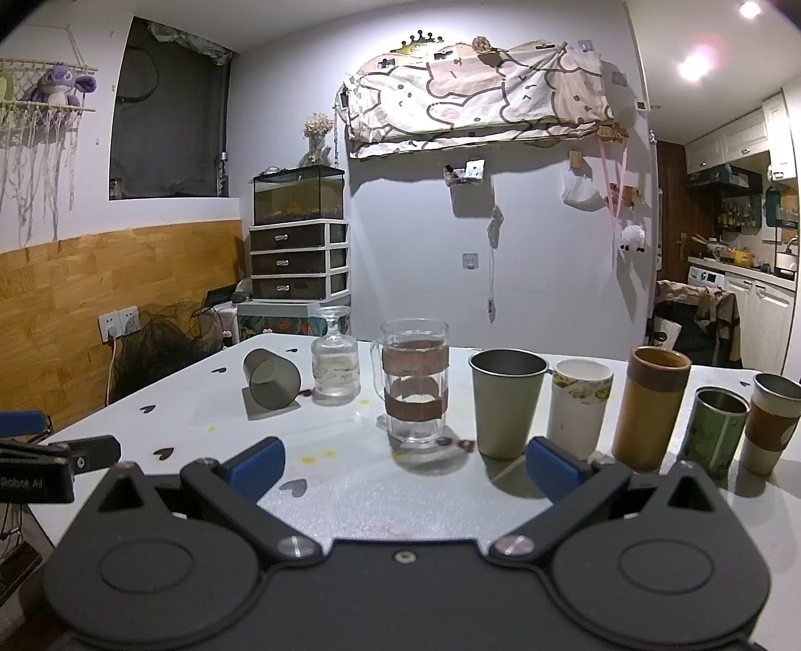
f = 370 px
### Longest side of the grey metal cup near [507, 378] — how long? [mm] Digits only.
119

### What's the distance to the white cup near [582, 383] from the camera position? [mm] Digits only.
325

